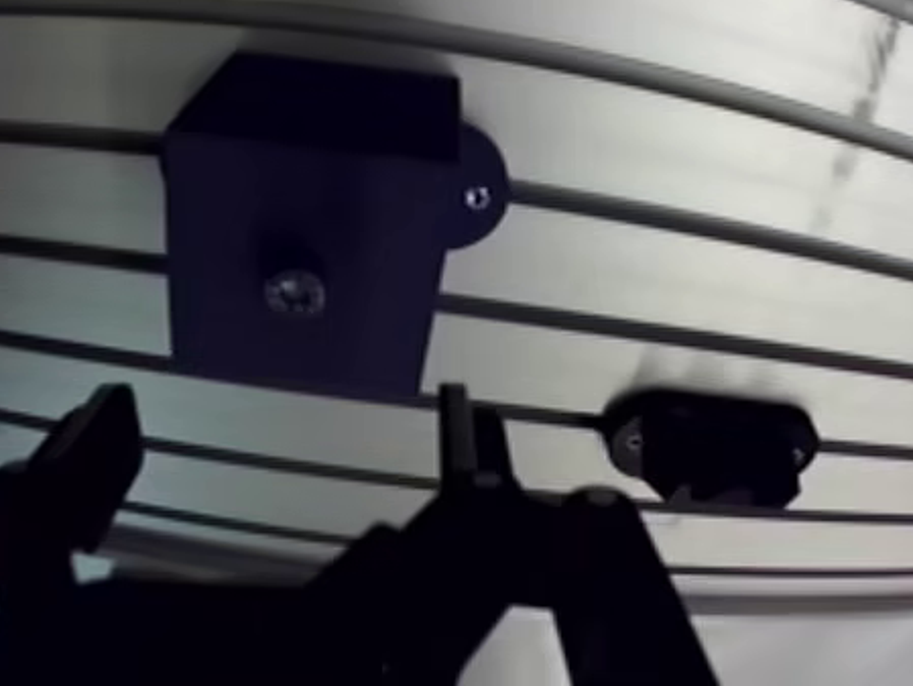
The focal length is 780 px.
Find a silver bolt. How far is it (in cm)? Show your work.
Pixel: (295, 292)
Opposite edges: (265, 293), (324, 293)
Span in the image = 324 - 265 = 59 px
Actual span: about 1.5 cm
Depth = focal length * actual span / span in the image = 780 * 1.5 / 59 = 19.8 cm
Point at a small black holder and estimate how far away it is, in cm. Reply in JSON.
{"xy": [334, 174], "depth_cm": 18.8}
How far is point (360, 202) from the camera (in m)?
0.19
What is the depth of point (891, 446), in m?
0.34
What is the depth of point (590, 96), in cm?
24.4
